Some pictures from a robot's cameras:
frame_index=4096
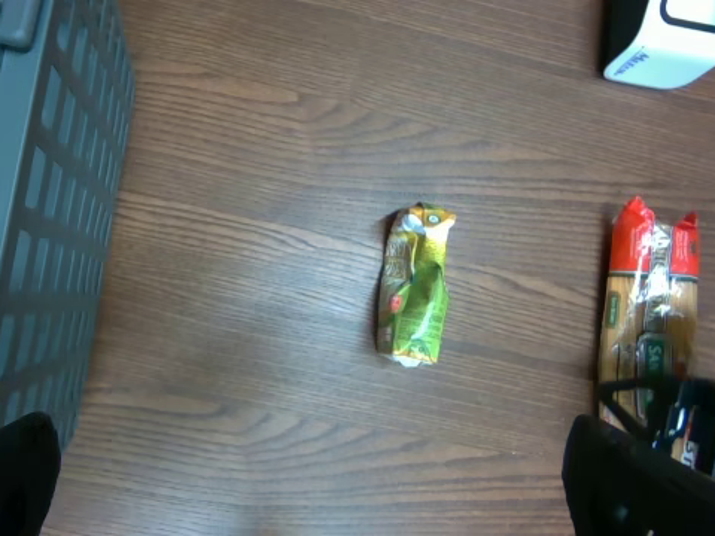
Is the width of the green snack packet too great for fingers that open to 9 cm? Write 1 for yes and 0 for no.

0

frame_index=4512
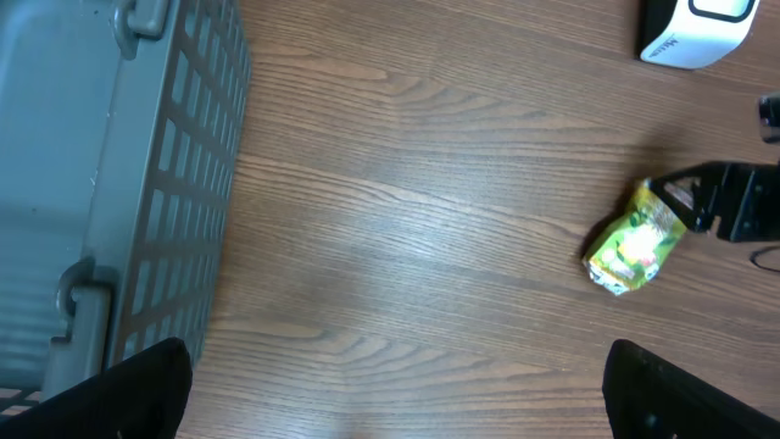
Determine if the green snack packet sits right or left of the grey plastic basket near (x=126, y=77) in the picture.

right

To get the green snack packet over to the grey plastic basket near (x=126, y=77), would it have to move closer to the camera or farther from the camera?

closer

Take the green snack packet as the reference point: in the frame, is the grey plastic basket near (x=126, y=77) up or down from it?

up

